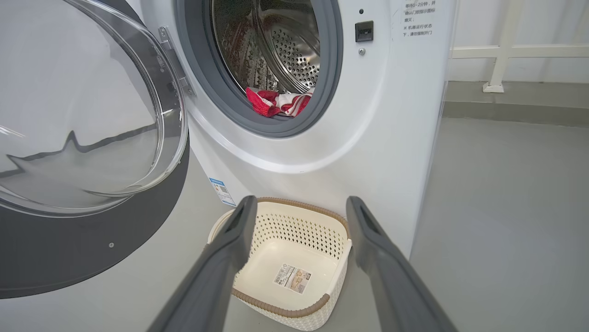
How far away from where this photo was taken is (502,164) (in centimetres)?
62.8

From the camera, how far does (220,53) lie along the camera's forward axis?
482 millimetres

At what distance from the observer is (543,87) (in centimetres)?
77.9

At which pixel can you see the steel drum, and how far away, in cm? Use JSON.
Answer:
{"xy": [285, 50], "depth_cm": 62.4}

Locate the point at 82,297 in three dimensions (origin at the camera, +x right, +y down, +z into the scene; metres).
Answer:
(-0.569, 0.357, 0.576)

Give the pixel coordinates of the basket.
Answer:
[285, 309]

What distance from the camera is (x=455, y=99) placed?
0.831 meters

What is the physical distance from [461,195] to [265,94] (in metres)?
0.558

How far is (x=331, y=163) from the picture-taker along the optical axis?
0.390 metres

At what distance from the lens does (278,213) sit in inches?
21.44

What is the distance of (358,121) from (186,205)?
2.324 feet

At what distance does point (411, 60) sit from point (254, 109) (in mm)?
328

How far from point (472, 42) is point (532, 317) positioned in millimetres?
877

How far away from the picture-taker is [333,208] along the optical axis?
0.461 meters

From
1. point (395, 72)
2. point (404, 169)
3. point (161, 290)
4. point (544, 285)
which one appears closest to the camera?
point (395, 72)

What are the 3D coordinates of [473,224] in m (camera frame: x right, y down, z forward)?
(0.411, 0.139, 0.509)

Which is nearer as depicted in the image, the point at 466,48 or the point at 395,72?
the point at 395,72

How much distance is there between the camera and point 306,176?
445 millimetres

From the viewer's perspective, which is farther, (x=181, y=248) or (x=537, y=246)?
(x=181, y=248)
